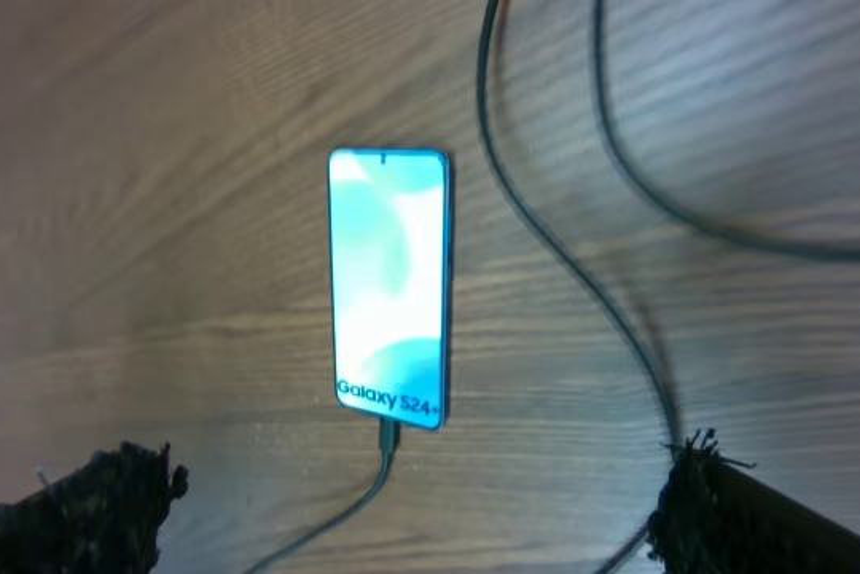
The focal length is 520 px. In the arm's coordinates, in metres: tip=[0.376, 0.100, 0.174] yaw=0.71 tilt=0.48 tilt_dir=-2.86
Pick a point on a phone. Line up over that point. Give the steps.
Phone: pixel (390, 209)
Where the gripper would land: (579, 278)
Gap right in the image ≈ -0.101 m
Gap up in the image ≈ 0.030 m
Image right, in the arm's axes = (cos(yaw), sin(yaw)) = (cos(0.71), sin(0.71)) = (0.758, 0.652)
Image up, in the arm's axes = (-sin(yaw), cos(yaw)) = (-0.652, 0.758)
Move = gap right × image right + gap up × image up = -0.101 × (0.758, 0.652) + 0.030 × (-0.652, 0.758) = (-0.096, -0.043) m
Target = tip + move = (0.376, 0.100) + (-0.096, -0.043) = (0.280, 0.057) m
Length of the move = √((-0.096)² + (-0.043)²) = 0.105 m
Already lined up (within 0.02 m)? 0.105 ≥ 0.02, so no
